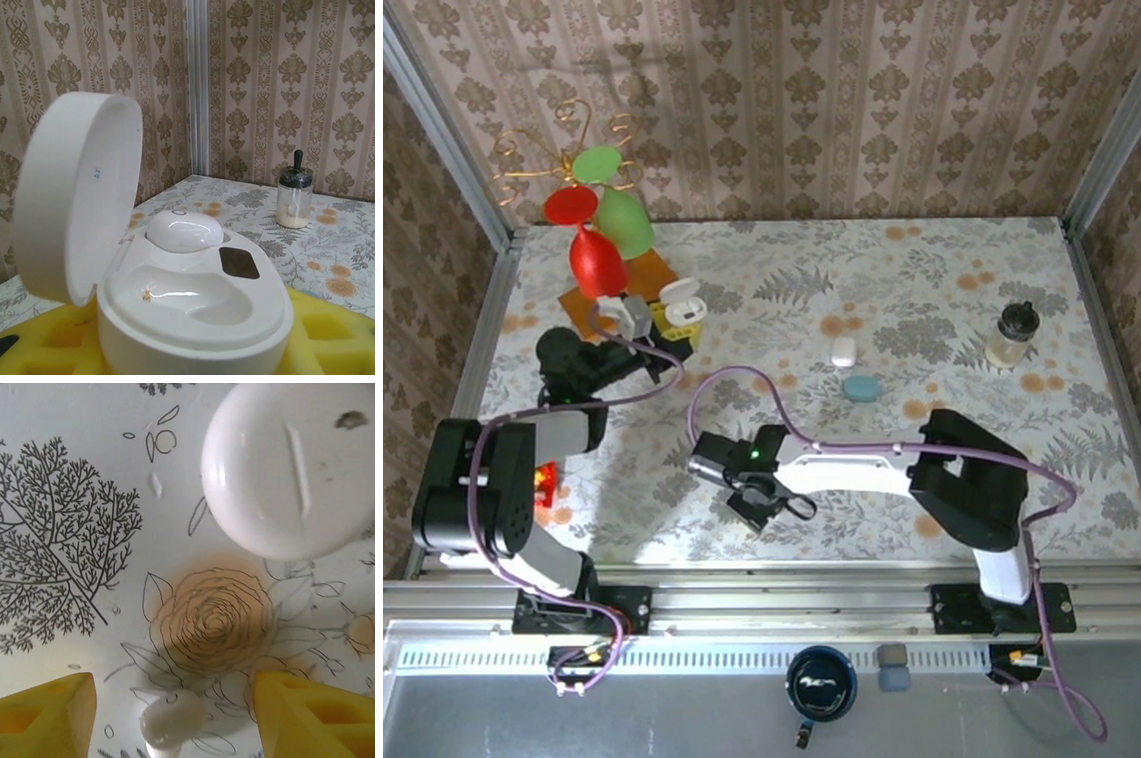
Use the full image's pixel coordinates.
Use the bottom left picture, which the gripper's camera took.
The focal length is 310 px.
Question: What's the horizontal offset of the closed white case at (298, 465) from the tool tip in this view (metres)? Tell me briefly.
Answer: Probably 0.027 m to the right.

